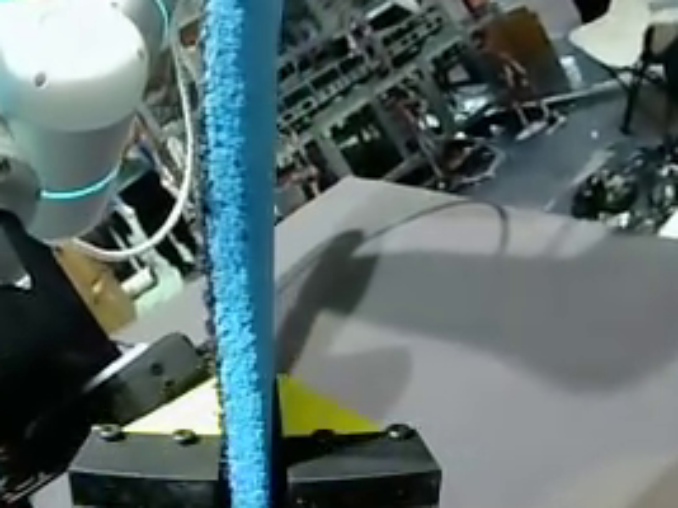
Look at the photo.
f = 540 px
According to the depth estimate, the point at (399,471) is 8.0 cm from the camera.
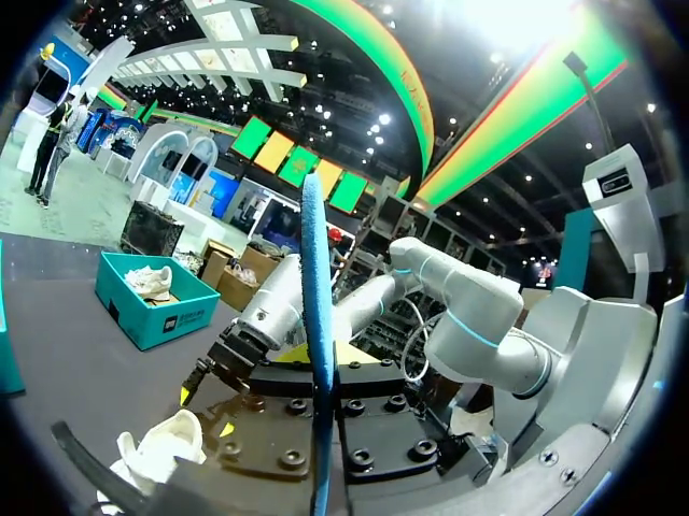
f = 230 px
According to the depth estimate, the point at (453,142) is 461.6 cm from the camera.
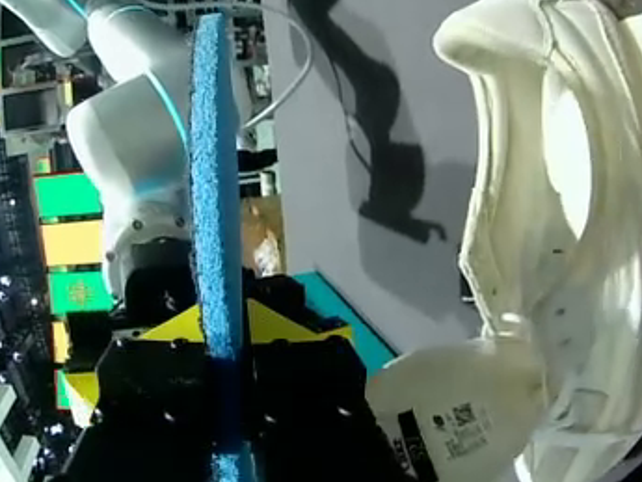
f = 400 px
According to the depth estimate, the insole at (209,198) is 7.7 cm from the camera.
